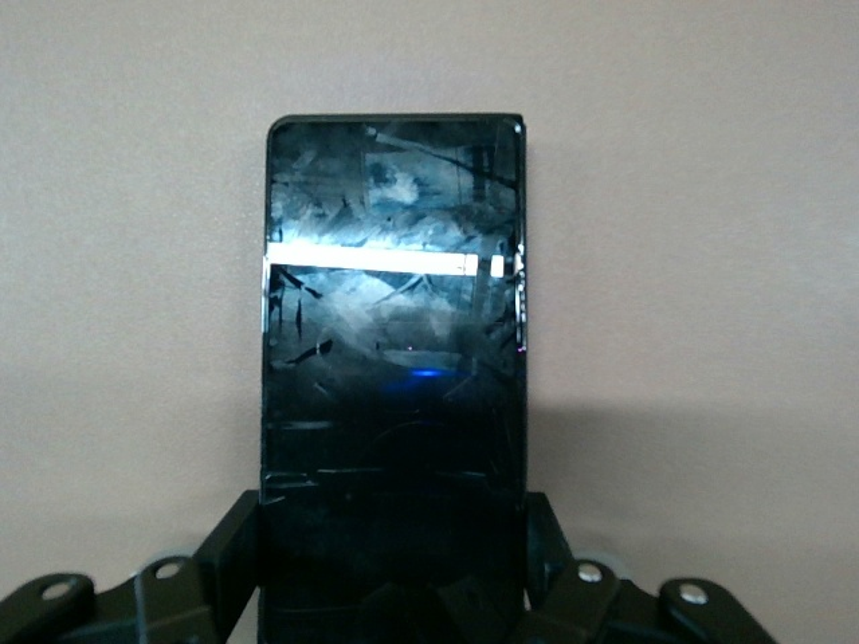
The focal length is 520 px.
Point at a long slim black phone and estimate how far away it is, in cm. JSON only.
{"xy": [392, 493], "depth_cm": 13.9}
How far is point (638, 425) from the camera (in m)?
0.158
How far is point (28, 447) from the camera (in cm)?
15.6
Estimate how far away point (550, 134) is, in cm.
15.8
